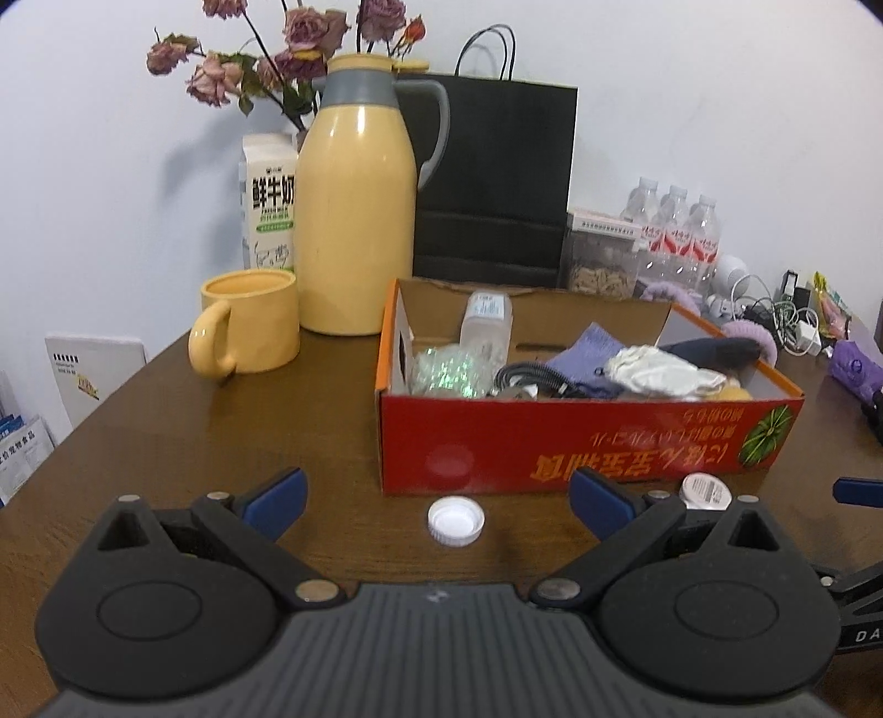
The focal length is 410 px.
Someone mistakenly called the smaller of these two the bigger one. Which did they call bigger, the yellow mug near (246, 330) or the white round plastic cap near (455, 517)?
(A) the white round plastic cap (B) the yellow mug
(A)

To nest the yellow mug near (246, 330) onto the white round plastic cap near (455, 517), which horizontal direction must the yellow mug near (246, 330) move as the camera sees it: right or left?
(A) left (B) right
(B)

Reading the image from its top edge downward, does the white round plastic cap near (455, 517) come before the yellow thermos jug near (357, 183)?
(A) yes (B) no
(B)

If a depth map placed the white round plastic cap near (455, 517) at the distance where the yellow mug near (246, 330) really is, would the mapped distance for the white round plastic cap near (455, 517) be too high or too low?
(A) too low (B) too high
(B)

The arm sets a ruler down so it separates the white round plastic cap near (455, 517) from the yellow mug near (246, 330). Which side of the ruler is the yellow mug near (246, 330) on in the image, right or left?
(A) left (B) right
(A)

